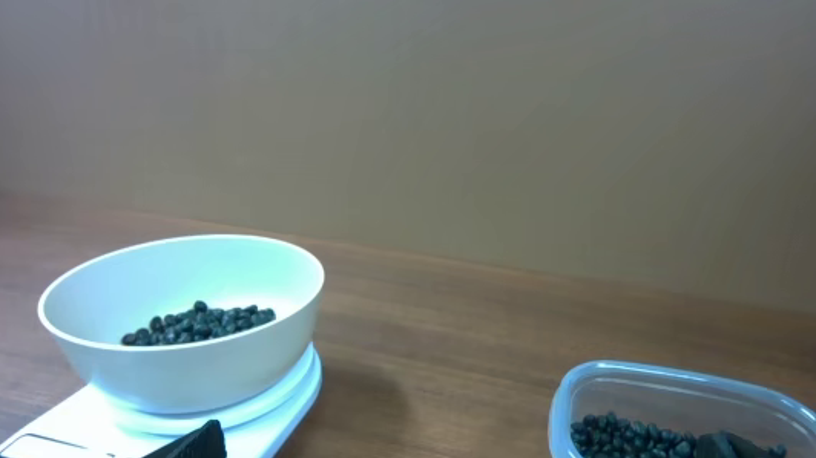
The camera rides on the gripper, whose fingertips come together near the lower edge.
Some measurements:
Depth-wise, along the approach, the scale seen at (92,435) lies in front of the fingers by 0.163 meters.
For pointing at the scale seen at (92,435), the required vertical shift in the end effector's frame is down.
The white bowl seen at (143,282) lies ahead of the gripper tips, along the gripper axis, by 0.264 meters.
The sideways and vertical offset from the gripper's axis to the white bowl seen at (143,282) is 0.247 meters to the left and 0.091 meters down.
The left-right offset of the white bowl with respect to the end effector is 0.247 meters to the left.
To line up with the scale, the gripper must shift left.
